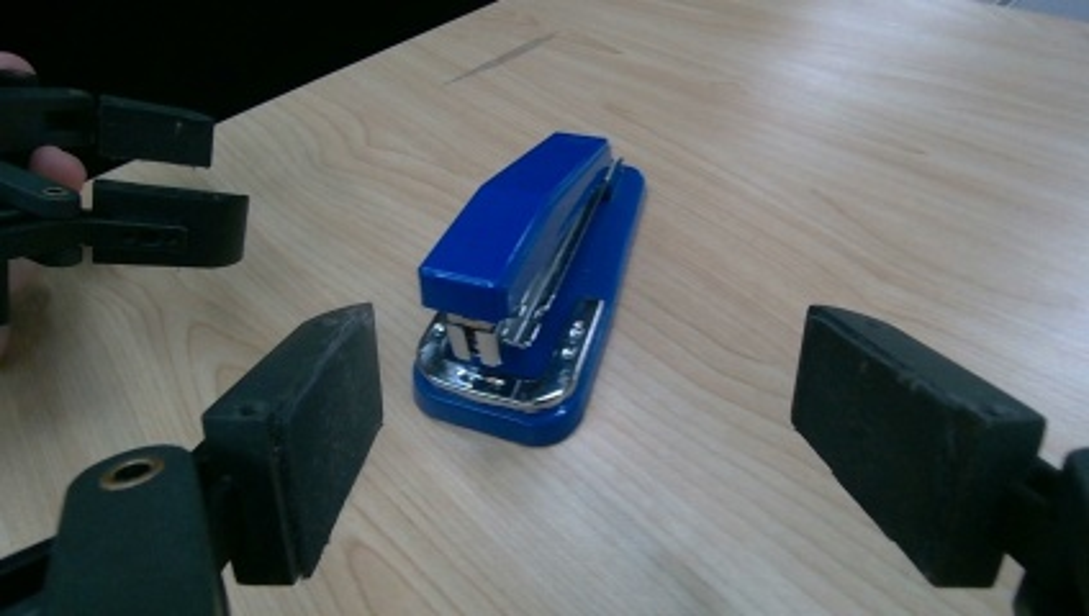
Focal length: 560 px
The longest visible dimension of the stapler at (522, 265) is 11.2 cm.
